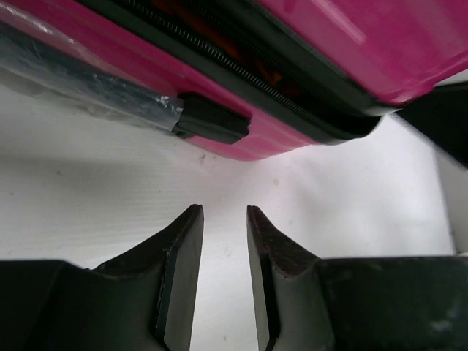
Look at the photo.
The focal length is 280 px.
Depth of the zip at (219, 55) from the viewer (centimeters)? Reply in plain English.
Looking through the camera, the zip at (219, 55) is about 12.4 centimeters away.
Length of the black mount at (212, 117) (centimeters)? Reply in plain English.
The estimate for the length of the black mount at (212, 117) is 3.9 centimeters.
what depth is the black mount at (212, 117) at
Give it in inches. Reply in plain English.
The black mount at (212, 117) sits 6.2 inches from the camera.
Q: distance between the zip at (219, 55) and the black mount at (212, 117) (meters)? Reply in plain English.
The real-world distance between the zip at (219, 55) and the black mount at (212, 117) is approximately 0.040 meters.
